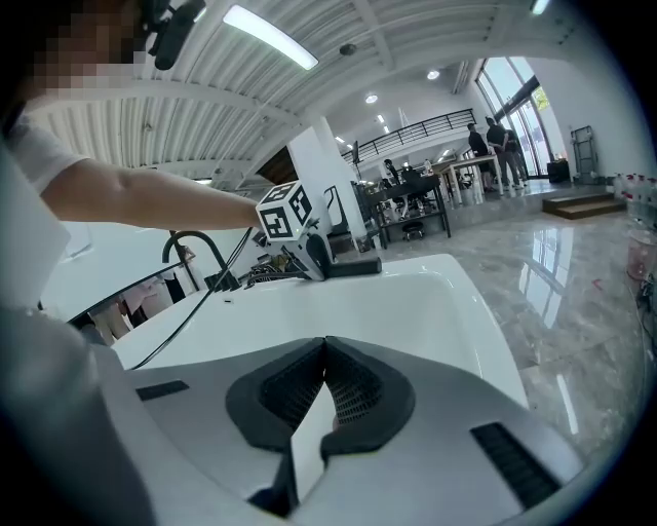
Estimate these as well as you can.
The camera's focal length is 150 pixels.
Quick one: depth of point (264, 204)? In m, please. 0.22 metres.
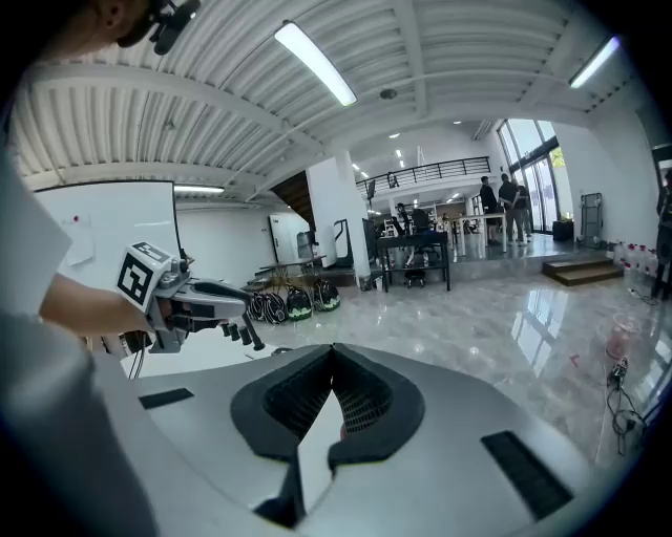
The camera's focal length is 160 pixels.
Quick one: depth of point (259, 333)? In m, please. 1.94 metres.
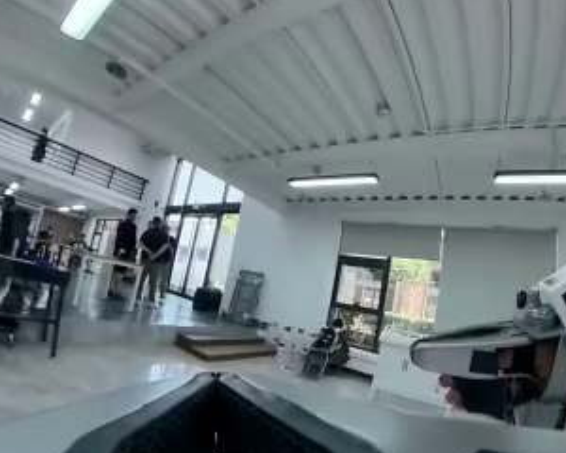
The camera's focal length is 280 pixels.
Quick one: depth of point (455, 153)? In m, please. 2.97 metres.
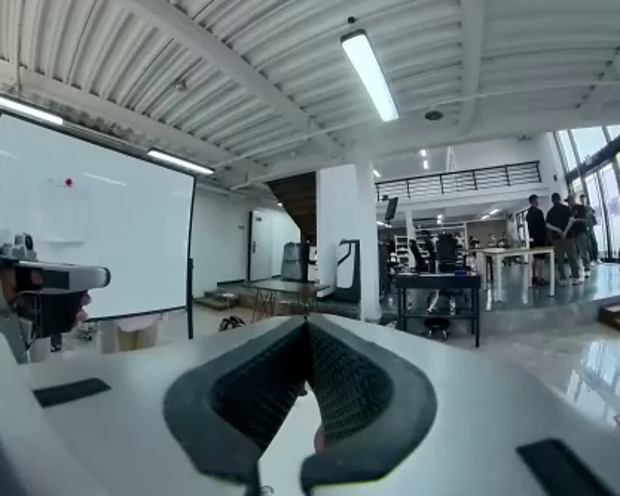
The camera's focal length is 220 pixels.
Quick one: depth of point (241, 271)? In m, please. 5.76 metres.
